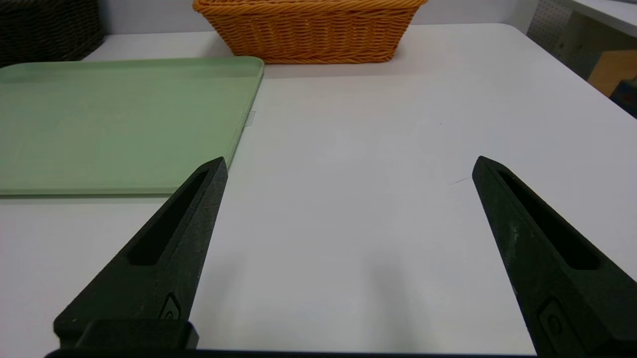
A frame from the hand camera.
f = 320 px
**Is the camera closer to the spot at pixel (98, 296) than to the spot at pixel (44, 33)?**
Yes.

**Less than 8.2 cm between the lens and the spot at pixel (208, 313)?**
No.

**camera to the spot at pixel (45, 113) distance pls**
37.8 cm.

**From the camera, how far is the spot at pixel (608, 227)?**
22.7 cm.

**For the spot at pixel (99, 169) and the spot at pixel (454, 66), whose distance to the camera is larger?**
The spot at pixel (454, 66).

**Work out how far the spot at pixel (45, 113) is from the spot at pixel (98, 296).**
43.5 cm.

